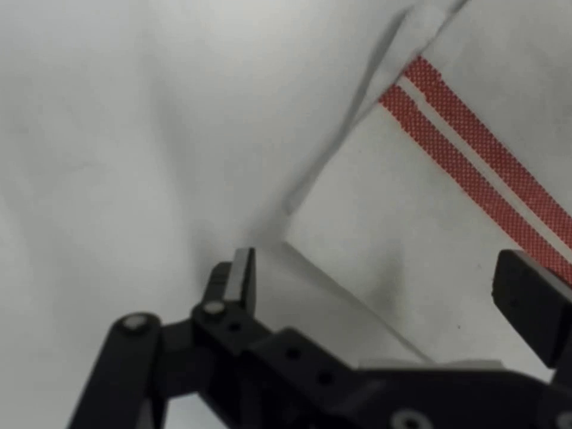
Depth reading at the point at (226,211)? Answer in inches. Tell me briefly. Roughly 8.0 inches from the viewpoint.
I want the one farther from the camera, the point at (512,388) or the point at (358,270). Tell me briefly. The point at (358,270) sits farther back.
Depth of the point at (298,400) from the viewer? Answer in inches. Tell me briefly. I'd estimate 3.3 inches.
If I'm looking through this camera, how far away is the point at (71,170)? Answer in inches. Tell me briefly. Estimated at 8.0 inches.
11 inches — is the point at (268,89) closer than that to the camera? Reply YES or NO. YES
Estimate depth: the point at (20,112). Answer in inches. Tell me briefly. The depth is 7.7 inches.
